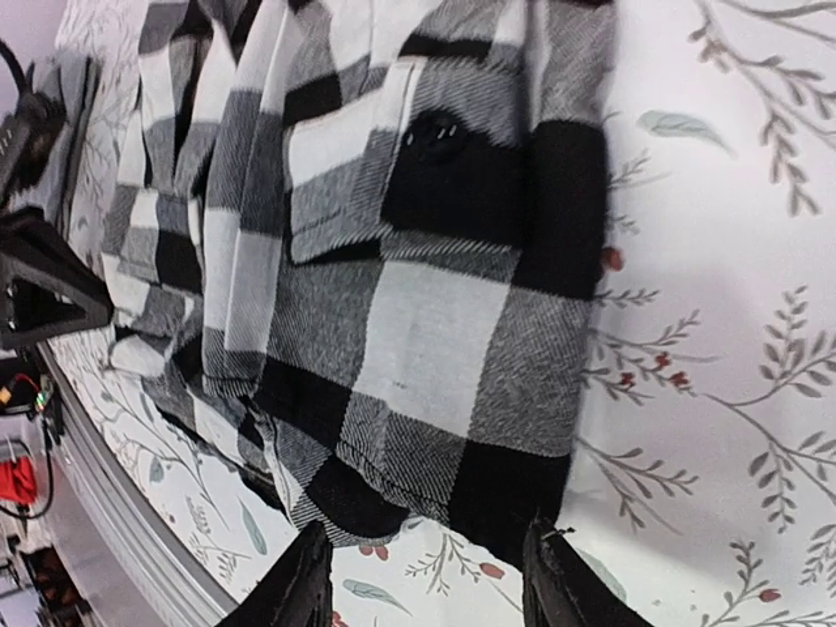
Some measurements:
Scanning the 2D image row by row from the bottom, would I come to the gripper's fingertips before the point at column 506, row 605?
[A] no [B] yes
[A] no
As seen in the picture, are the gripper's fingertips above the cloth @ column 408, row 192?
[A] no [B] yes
[A] no
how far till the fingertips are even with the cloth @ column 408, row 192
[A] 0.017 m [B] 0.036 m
[B] 0.036 m
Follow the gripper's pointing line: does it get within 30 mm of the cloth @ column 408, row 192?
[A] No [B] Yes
[A] No
